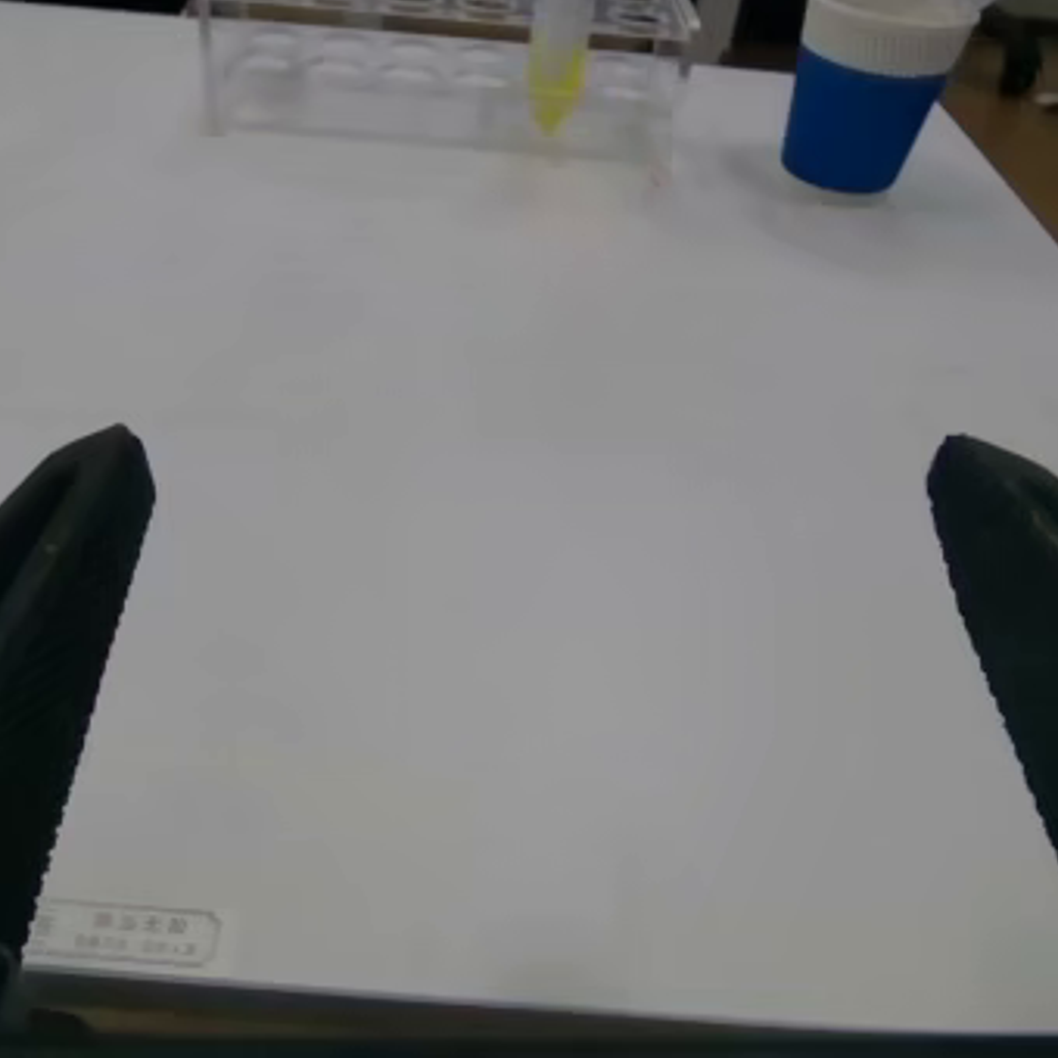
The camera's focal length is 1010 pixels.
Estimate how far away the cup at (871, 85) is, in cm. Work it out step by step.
Actual span ≈ 6.3 cm
Edges: (798, 73), (936, 97)
Span in pixels = √((936 − 798)² + (97 − 73)²) = 140 px
Depth = focal length × actual span / span in pixels = 1010 × 6.3 / 140 = 45.5 cm
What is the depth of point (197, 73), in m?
0.582
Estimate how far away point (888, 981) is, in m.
0.220
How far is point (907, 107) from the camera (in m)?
0.466
